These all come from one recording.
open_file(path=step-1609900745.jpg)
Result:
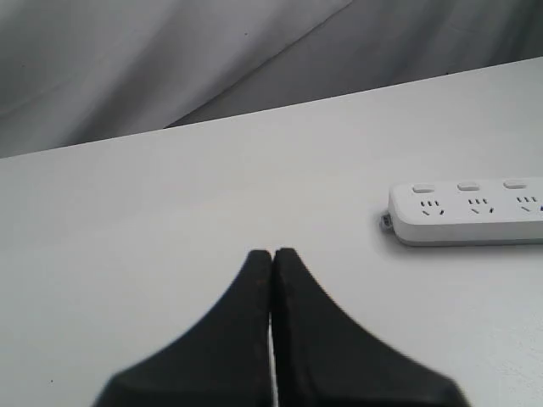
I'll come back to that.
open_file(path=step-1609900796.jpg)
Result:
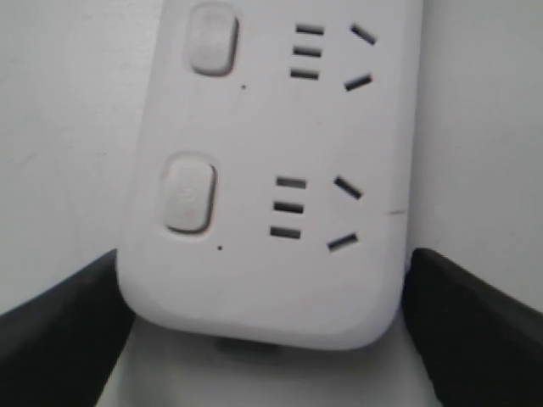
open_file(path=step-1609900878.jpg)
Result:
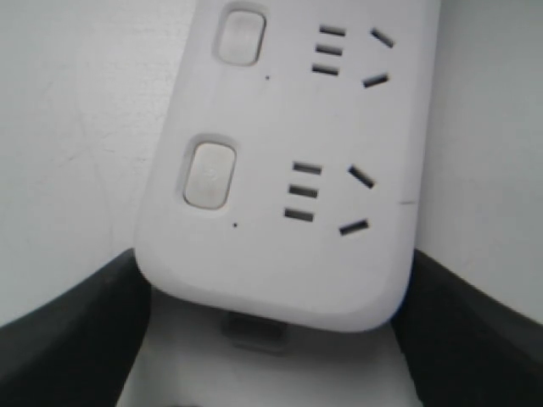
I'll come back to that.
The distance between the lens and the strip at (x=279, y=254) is 9.2cm.
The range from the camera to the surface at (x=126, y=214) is 13.9cm.
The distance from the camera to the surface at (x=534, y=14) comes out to 16.1cm.
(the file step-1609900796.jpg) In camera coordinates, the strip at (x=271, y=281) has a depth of 8.8cm.
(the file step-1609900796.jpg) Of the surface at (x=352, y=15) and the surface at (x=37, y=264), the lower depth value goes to the surface at (x=352, y=15).
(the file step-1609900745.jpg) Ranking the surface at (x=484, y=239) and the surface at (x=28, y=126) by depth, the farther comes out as the surface at (x=28, y=126).
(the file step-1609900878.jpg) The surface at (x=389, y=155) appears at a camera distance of 9.8cm.
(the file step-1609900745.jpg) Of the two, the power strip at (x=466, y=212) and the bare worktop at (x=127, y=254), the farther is the bare worktop.
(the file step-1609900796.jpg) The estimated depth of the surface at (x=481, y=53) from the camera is 14.1cm.
